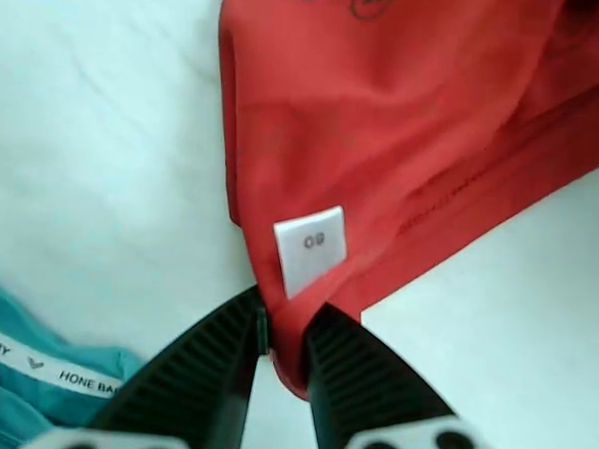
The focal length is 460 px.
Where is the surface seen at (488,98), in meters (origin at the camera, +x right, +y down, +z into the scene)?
(0.056, -0.038, 0.137)

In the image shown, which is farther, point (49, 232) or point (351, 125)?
point (49, 232)

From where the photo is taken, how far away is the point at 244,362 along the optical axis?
0.351ft

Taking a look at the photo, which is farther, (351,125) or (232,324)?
(351,125)

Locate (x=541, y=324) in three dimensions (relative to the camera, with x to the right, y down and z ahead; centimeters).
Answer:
(8.5, 3.5, 16.1)

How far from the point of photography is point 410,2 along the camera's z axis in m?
0.133

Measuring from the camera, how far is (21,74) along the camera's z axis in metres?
0.153

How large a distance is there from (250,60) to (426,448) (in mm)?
109

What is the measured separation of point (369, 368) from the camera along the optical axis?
98 millimetres

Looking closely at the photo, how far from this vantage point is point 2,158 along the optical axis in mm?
162

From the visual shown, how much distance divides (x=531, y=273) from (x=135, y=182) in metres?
0.139

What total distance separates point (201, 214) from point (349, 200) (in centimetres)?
5.4

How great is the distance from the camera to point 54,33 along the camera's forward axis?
149 millimetres

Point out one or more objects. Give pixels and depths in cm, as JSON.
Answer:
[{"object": "teal shirt", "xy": [42, 369], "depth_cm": 17.5}, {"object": "small white label", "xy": [311, 247], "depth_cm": 12.7}]

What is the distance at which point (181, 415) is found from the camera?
84mm

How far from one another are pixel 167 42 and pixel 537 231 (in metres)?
0.135

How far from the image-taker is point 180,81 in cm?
14.9

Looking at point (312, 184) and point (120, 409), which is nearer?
point (120, 409)
